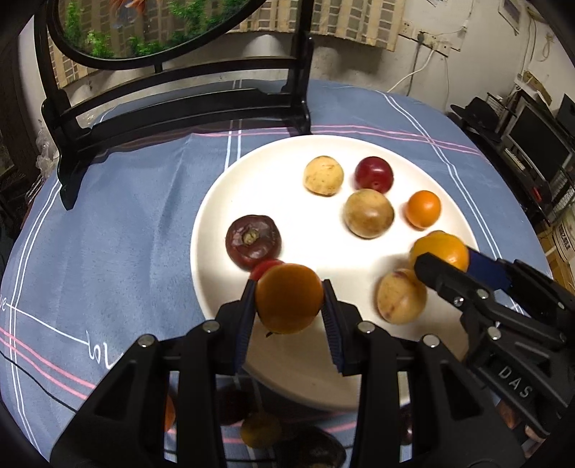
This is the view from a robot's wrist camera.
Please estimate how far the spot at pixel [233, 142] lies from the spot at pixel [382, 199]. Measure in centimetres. 19.6
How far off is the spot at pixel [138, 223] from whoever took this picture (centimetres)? 17.3
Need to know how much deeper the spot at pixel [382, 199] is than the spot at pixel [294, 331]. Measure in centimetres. 7.2
